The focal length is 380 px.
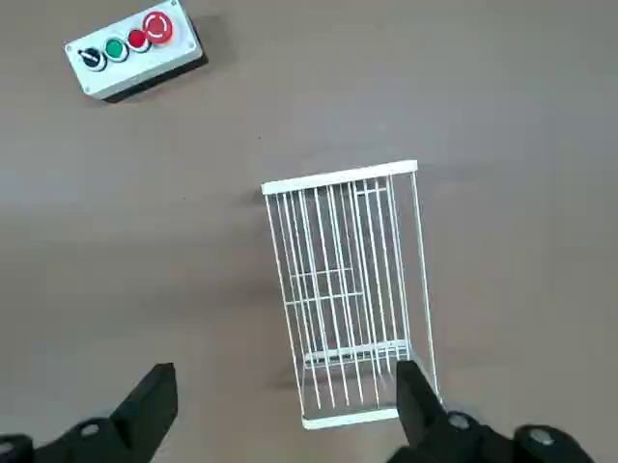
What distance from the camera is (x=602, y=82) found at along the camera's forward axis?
0.567m

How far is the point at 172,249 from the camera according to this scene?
2.004ft

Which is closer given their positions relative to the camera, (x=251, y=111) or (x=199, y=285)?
(x=251, y=111)

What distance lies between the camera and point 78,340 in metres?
0.635

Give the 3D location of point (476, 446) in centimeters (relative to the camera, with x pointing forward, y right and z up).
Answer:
(8.7, 3.9, -5.0)

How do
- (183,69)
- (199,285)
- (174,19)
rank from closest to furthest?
(174,19) < (183,69) < (199,285)

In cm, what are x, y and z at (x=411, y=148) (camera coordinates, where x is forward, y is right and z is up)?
(58.4, 15.9, 13.3)

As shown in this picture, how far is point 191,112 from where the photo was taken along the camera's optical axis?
577 millimetres

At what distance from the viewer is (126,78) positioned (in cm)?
51.0

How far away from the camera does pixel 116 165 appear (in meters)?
0.590

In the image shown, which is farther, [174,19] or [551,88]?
[551,88]

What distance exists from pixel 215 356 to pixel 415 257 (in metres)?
0.377

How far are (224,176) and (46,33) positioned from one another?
33.8cm

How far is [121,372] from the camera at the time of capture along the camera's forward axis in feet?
2.114

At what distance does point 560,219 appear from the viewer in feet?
1.965

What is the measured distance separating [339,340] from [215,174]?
0.339 m

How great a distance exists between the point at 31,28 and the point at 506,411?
0.990 meters

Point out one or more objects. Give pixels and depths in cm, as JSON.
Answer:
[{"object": "rack", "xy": [349, 289], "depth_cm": 62.2}]
